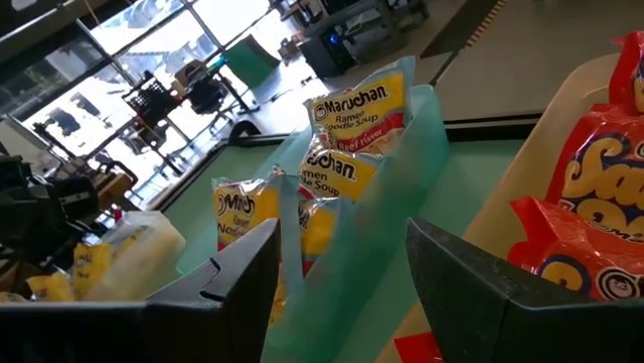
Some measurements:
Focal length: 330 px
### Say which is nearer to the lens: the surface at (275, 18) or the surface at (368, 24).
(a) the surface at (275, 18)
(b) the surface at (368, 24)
b

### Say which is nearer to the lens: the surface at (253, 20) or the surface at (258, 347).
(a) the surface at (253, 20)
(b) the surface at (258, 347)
b

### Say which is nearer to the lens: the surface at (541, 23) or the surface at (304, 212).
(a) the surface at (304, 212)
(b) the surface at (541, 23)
a

